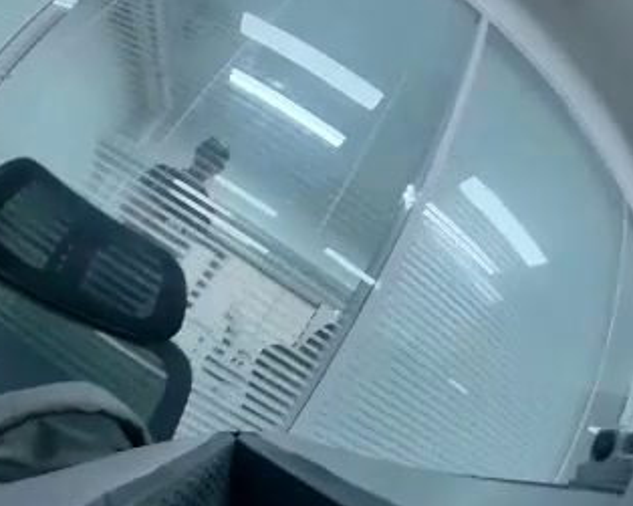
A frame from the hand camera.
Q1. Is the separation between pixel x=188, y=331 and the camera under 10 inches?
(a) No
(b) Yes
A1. (a) No

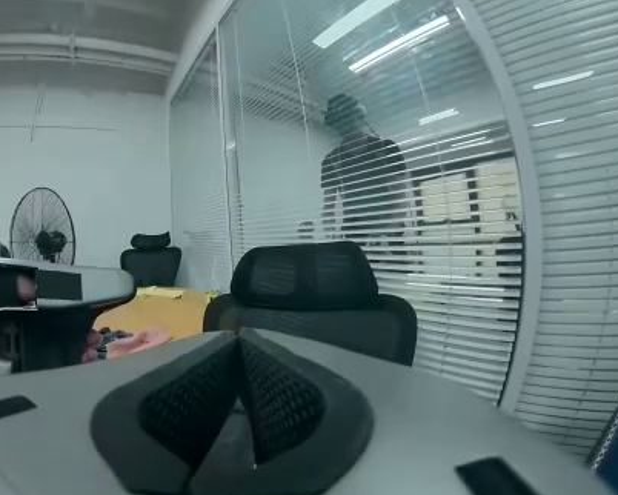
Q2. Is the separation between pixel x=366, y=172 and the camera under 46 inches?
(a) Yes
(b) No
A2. (a) Yes

